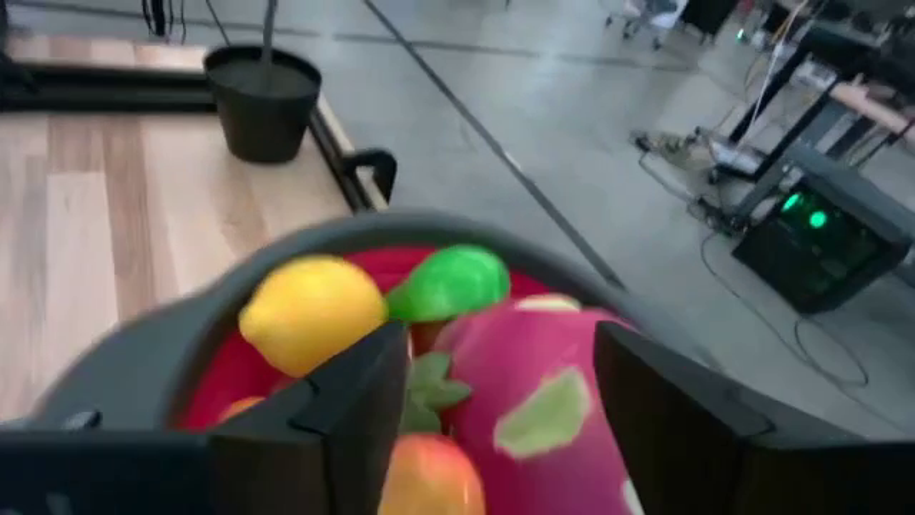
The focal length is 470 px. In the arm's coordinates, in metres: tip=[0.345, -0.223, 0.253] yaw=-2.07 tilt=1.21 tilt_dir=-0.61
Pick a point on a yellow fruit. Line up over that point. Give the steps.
Yellow fruit: pixel (310, 311)
Where the gripper would land: (454, 420)
Gap right in the image ~ -0.049 m
Gap up in the image ~ 0.035 m
Image right, in the arm's axes = (cos(yaw), sin(yaw)) = (cos(-2.07), sin(-2.07)) = (-0.479, -0.878)
Image up, in the arm's axes = (-sin(yaw), cos(yaw)) = (0.878, -0.479)
Move = gap right * image right + gap up * image up = -0.049 * (-0.479, -0.878) + 0.035 * (0.878, -0.479) = (0.054, 0.026) m
Target = tip + move = (0.345, -0.223) + (0.054, 0.026) = (0.399, -0.197) m
Length of the move = sqrt(0.054**2 + 0.026**2) = 0.060 m
Lined up to begin with (within 0.02 m)? 0.060 >= 0.02, so no
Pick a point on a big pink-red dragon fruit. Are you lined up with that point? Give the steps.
Big pink-red dragon fruit: pixel (536, 394)
Where the gripper would land: (454, 420)
Gap right in the image ~ 0.019 m
Gap up in the image ~ 0.002 m
Image right, in the arm's axes = (cos(yaw), sin(yaw)) = (cos(-2.07), sin(-2.07)) = (-0.479, -0.878)
Image up, in the arm's axes = (-sin(yaw), cos(yaw)) = (0.878, -0.479)
Move = gap right * image right + gap up * image up = 0.019 * (-0.479, -0.878) + 0.002 * (0.878, -0.479) = (-0.007, -0.018) m
Target = tip + move = (0.345, -0.223) + (-0.007, -0.018) = (0.338, -0.241) m
Length of the move = sqrt((-0.007)**2 + (-0.018)**2) = 0.019 m
Lined up (within 0.02 m)? 0.019 < 0.02, so yes
